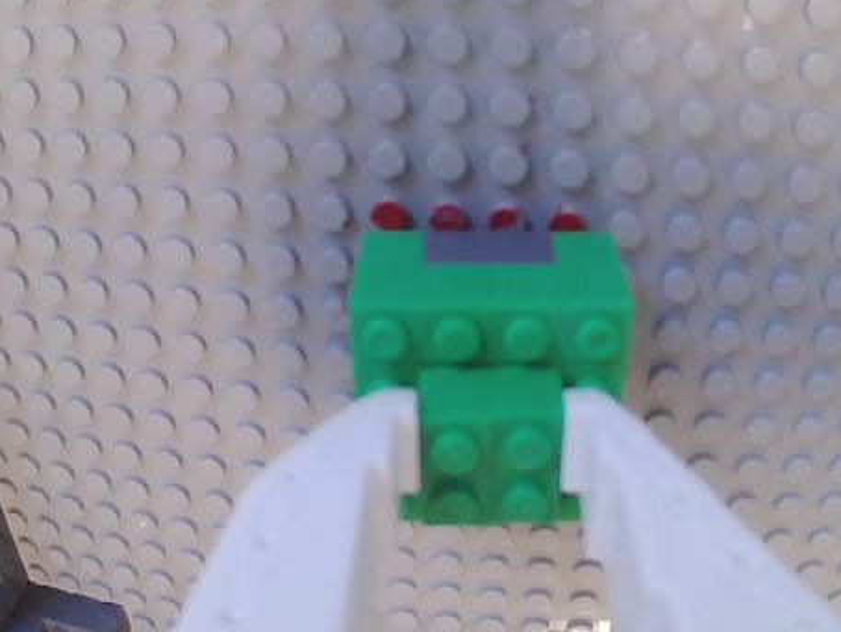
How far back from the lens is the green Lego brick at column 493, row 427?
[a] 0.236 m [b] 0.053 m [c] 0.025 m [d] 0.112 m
d
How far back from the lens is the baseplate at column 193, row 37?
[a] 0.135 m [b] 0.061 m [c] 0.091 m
a
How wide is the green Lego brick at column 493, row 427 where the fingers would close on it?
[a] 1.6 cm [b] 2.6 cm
a
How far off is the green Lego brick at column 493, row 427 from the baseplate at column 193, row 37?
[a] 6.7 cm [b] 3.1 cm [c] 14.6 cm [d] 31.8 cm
a
